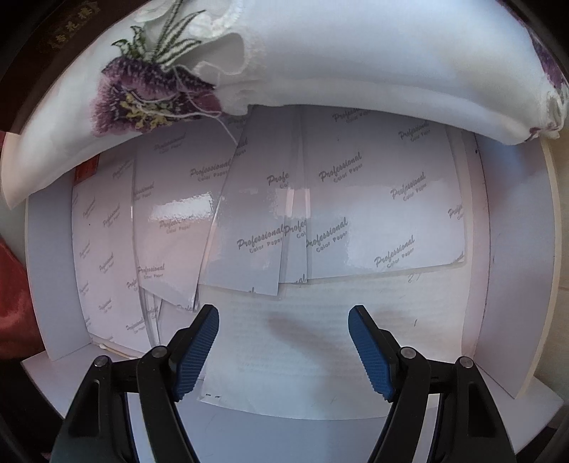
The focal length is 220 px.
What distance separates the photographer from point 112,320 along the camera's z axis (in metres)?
0.178

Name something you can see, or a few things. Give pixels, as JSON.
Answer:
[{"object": "embroidered cloth", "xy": [320, 53]}, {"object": "white drawer", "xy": [512, 249]}]
